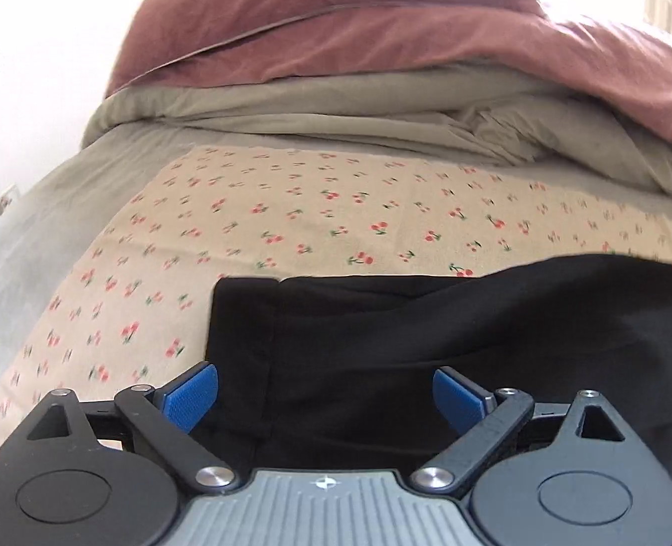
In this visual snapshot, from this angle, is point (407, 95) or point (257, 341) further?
point (407, 95)

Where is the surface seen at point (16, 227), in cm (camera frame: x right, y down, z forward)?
(-42.7, -6.5, 35.8)

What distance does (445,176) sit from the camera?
35.5cm

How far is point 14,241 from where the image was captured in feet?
1.120

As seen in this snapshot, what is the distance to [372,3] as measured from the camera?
36.9cm

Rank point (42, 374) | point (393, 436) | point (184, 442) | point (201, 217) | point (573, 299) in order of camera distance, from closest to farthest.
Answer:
point (184, 442) < point (393, 436) < point (573, 299) < point (42, 374) < point (201, 217)

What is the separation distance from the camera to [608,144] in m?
0.337

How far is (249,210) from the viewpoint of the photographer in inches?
13.17

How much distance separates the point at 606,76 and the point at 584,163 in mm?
116

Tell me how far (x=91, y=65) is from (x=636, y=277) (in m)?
1.540

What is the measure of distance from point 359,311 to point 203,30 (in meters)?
0.465

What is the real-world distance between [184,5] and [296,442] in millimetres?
569

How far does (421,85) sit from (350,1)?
0.480 ft

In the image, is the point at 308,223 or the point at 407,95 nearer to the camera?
the point at 308,223

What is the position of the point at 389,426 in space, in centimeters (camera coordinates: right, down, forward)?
(2.6, 7.3, 16.5)

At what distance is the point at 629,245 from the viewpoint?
0.904 feet

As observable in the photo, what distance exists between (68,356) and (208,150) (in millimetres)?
300

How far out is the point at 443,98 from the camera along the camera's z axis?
0.383 m

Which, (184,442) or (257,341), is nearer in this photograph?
(184,442)

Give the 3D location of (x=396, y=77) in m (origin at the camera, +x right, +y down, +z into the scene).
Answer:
(0.070, -0.226, 0.384)

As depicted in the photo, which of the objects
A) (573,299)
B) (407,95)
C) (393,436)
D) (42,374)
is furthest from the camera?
(407,95)

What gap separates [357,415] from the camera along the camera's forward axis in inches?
6.72

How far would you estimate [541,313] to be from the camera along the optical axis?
195mm
